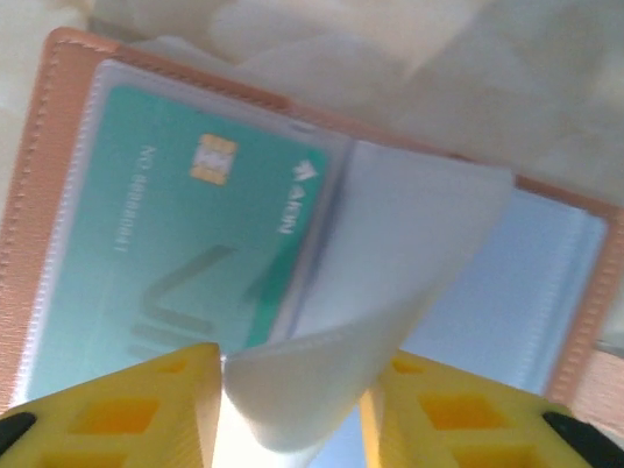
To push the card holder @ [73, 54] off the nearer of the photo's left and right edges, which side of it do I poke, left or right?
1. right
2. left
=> 1. right
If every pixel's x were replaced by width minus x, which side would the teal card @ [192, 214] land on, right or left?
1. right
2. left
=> 1. right
